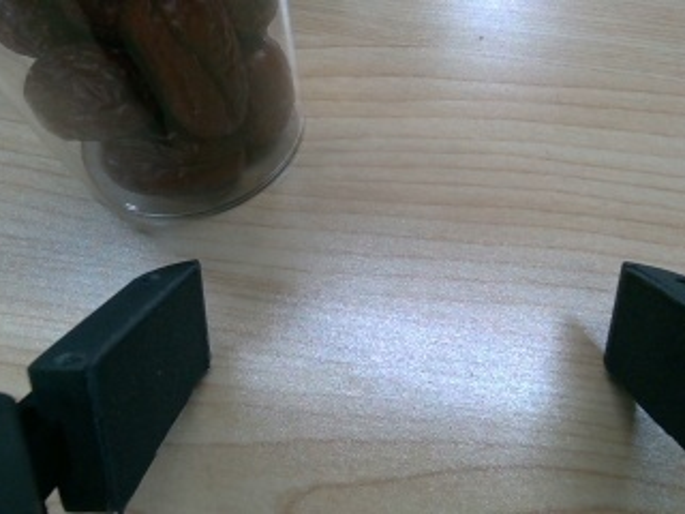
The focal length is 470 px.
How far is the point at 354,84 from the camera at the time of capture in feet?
0.514

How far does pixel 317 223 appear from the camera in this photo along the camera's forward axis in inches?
5.11

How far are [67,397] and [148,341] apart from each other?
0.047ft

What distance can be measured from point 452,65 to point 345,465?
0.132m

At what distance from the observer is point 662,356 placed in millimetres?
73

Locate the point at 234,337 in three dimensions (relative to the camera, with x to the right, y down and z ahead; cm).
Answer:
(-2.6, 2.0, 11.5)

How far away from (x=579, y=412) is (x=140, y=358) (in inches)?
3.57

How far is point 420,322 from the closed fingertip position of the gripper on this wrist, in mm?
11

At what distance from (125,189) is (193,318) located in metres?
0.052

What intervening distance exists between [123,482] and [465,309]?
0.264 ft

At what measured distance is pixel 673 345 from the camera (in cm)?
7.0

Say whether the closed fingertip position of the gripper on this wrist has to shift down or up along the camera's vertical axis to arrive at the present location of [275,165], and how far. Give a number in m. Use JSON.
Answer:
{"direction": "up", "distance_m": 0.032}

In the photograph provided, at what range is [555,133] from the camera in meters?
0.142

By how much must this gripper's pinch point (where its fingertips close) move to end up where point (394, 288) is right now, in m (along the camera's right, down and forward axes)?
(-0.001, 0.001, 0.007)

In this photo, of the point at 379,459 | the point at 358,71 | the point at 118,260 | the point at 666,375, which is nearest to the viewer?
the point at 666,375

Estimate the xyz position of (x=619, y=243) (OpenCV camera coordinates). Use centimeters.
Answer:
(7.5, -0.4, 12.2)

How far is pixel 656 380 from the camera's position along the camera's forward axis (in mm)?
75

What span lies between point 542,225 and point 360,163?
55 mm

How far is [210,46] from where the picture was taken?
9.5 cm

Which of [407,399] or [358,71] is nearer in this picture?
[407,399]

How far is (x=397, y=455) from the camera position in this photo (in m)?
0.100

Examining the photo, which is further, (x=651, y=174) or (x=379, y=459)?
(x=651, y=174)

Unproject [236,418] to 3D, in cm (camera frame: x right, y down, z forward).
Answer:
(-2.4, 3.6, 10.5)

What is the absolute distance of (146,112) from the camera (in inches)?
3.97

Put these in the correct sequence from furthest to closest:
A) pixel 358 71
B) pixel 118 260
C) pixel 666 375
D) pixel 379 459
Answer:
1. pixel 358 71
2. pixel 118 260
3. pixel 379 459
4. pixel 666 375

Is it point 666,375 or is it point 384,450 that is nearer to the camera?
point 666,375

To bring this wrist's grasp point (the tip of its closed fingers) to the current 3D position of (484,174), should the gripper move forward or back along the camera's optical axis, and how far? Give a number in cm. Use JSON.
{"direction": "forward", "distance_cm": 2.4}
